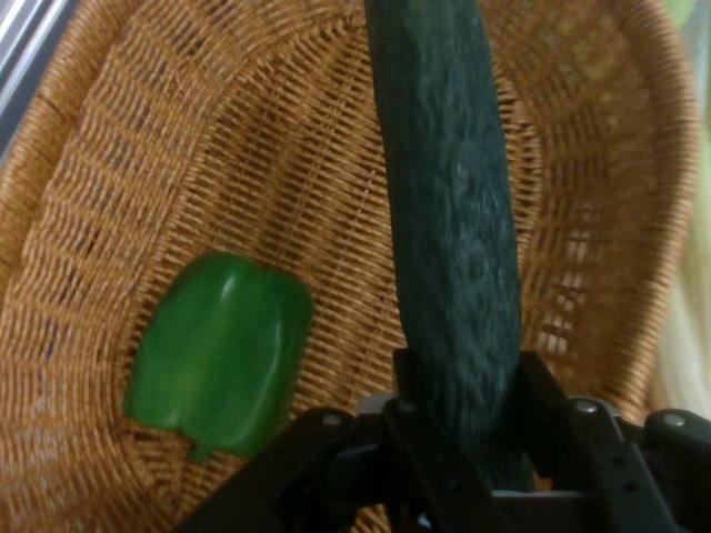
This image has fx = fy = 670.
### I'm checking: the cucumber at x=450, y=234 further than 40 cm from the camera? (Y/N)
N

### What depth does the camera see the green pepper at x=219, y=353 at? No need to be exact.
It's roughly 27 cm from the lens.

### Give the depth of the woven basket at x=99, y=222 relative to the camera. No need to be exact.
Roughly 32 cm from the viewpoint.

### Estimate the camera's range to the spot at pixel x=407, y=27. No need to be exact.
Estimated at 15 cm.

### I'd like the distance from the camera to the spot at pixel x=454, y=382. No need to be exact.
That's 15 cm.

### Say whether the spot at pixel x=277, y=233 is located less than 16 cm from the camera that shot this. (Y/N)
N

